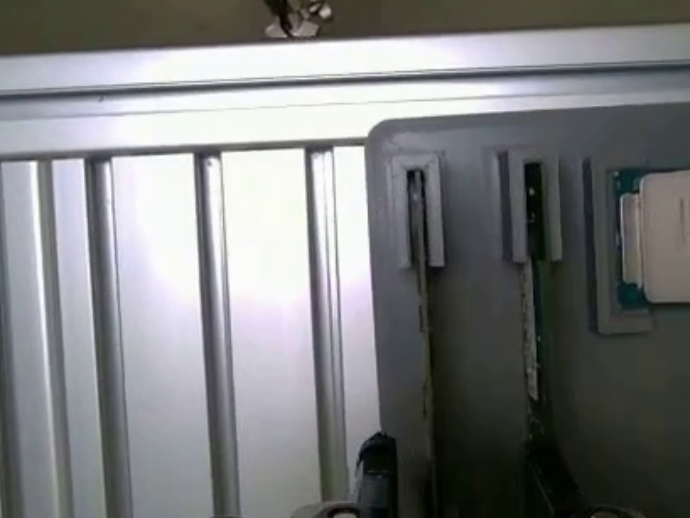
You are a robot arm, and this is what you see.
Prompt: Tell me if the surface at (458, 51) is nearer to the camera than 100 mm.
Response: no

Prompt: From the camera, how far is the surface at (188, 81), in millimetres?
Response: 237 mm

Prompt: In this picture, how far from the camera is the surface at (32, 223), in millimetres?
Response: 248 mm

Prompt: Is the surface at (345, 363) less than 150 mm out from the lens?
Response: no

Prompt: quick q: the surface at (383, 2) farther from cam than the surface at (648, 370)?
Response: yes

